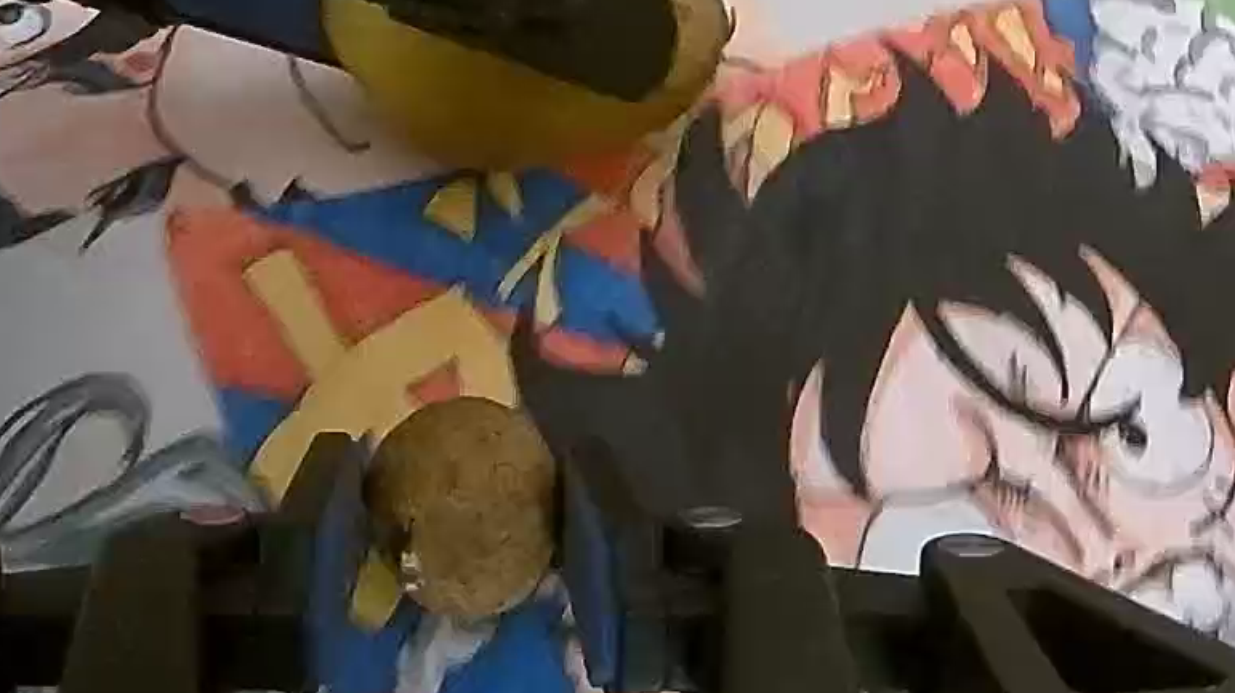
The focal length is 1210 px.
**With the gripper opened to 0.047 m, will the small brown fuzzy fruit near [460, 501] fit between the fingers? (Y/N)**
Y

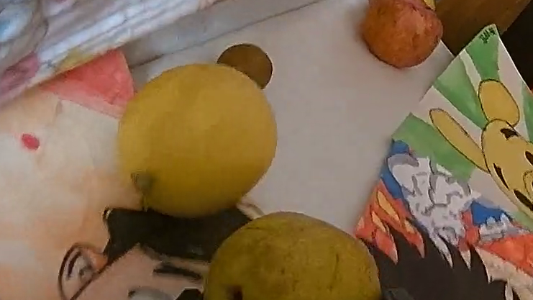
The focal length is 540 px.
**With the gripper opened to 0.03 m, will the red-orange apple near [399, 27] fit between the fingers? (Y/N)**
N

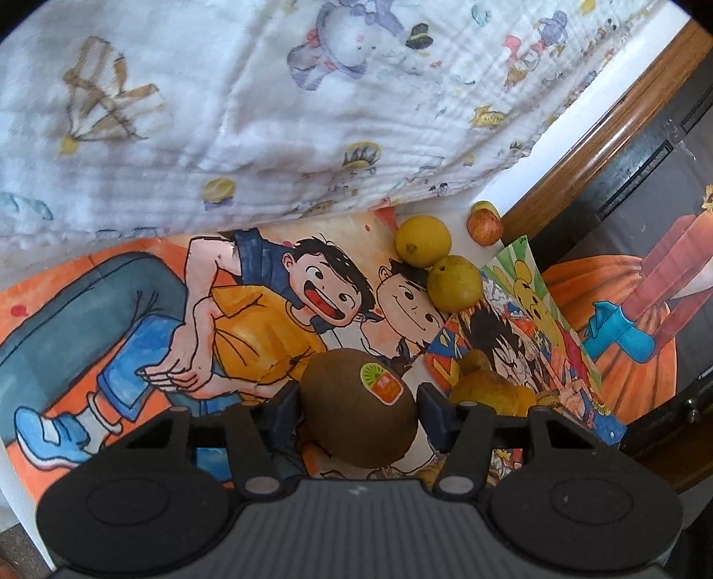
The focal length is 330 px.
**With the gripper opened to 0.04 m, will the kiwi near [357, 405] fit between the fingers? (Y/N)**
N

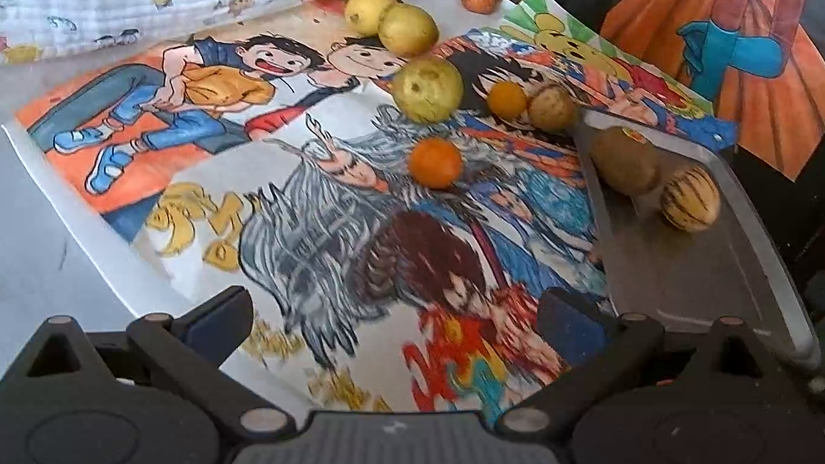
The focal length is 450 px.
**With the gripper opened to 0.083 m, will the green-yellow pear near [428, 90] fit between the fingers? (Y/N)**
Y

